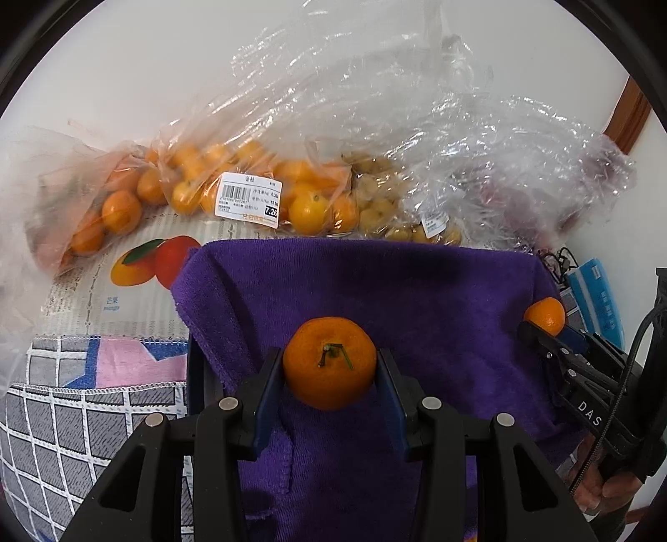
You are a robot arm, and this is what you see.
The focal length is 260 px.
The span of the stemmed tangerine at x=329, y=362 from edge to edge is 0.038 m.
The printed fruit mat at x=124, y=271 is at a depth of 0.154 m.
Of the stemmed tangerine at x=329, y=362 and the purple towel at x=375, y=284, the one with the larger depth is the purple towel.
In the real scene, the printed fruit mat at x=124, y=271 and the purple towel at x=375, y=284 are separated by 0.195 m, point to point.
